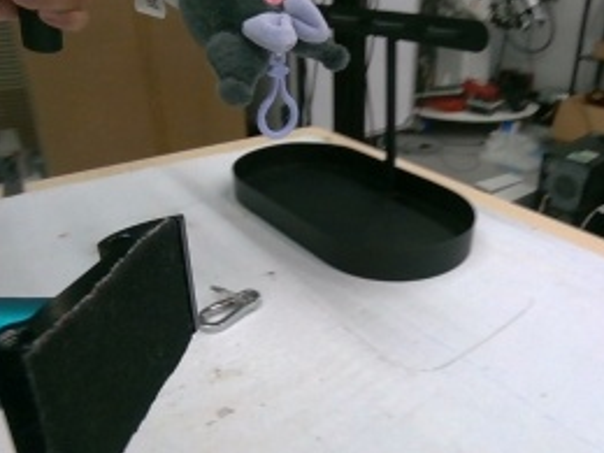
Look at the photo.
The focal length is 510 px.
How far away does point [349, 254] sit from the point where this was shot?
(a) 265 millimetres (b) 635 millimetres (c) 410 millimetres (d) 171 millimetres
(c) 410 millimetres
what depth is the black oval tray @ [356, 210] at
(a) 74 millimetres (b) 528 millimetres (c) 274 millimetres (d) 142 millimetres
(b) 528 millimetres
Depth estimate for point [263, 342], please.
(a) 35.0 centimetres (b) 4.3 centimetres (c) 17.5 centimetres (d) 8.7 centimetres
(a) 35.0 centimetres
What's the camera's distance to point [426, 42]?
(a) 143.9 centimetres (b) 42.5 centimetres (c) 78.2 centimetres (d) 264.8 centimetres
(b) 42.5 centimetres
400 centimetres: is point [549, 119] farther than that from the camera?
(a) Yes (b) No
(b) No
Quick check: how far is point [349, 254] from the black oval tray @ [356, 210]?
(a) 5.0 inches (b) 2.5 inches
(a) 5.0 inches
